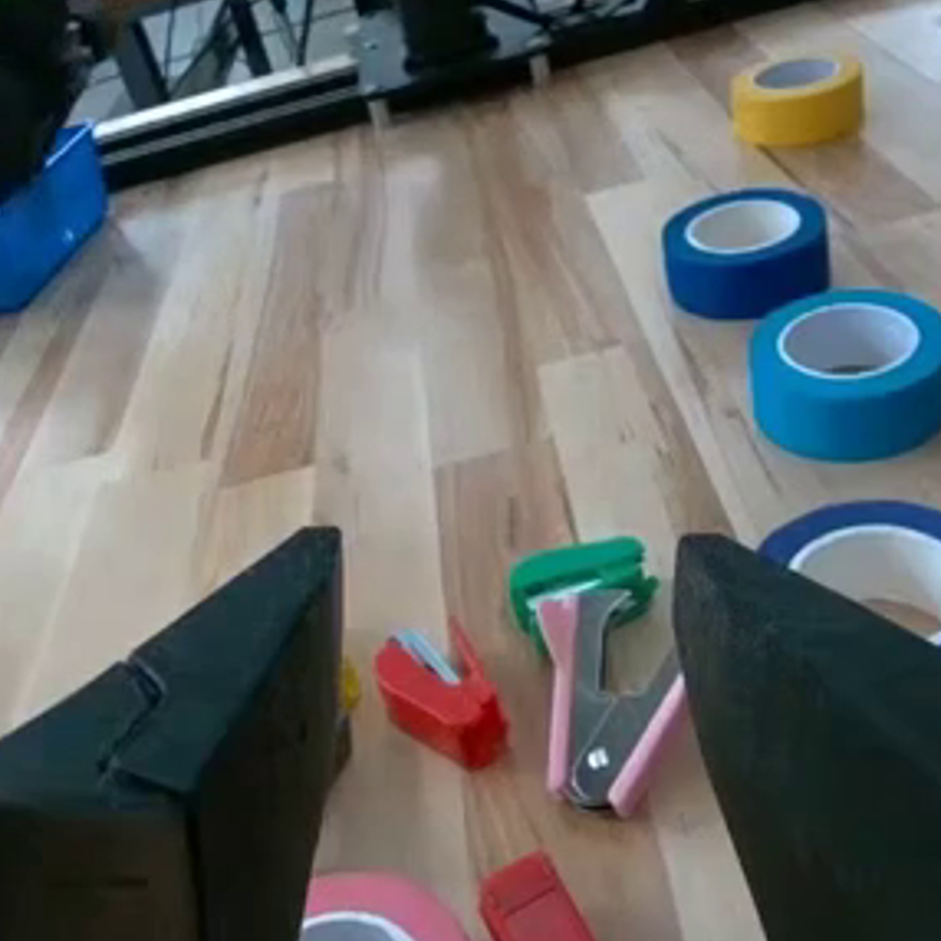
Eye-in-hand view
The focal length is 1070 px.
The vertical direction in the picture that takes the yellow tape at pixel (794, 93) to the blue tape roll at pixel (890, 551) is down.
Relative to the yellow tape, the blue tape roll in camera depth is closer.
To sit at the horizontal centre of the frame, the blue tape roll should move left.
